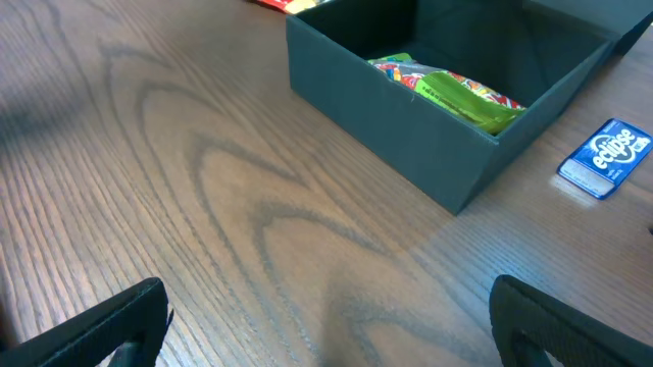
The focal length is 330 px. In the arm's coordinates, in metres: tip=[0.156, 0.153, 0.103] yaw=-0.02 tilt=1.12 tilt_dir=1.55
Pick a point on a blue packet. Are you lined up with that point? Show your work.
Blue packet: at (608, 156)
Where the gripper would land, going straight down: below the picture
Offset right in the picture ≈ 0.227 m
Offset up in the picture ≈ 0.151 m
Picture right, in the arm's axes = (cos(yaw), sin(yaw)) = (cos(-0.02), sin(-0.02)) = (1.000, -0.020)
Picture up, in the arm's axes = (-sin(yaw), cos(yaw)) = (0.020, 1.000)
Move = offset right × picture right + offset up × picture up = 0.227 × (1.000, -0.020) + 0.151 × (0.020, 1.000) = (0.230, 0.146) m
Target = tip + move = (0.156, 0.153) + (0.230, 0.146) = (0.386, 0.299) m
Distance to move = √(0.230² + 0.146²) = 0.272 m
Lined up (within 0.02 m)? 0.272 ≥ 0.02, so no
